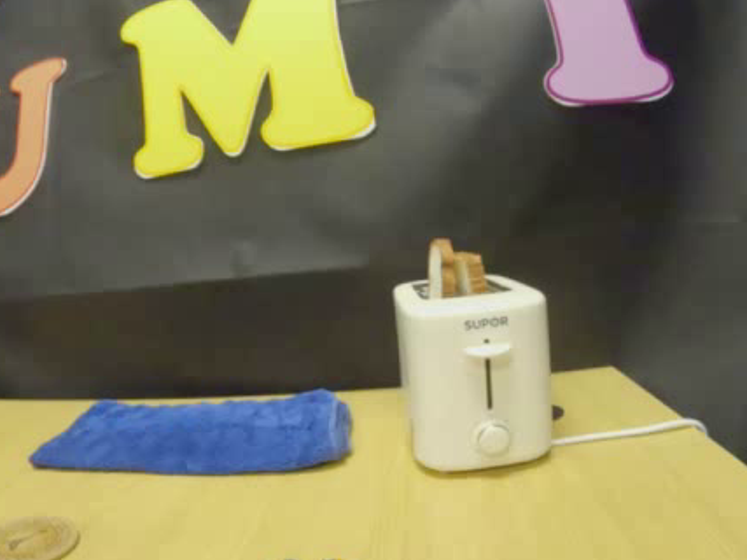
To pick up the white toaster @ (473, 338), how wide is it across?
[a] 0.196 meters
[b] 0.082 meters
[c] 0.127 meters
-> c
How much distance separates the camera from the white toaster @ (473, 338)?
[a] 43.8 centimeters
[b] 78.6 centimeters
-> a
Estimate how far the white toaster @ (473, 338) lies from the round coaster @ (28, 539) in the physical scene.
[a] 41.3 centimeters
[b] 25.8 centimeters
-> a
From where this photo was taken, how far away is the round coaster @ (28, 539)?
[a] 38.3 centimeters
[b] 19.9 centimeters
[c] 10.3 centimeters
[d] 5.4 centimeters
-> a
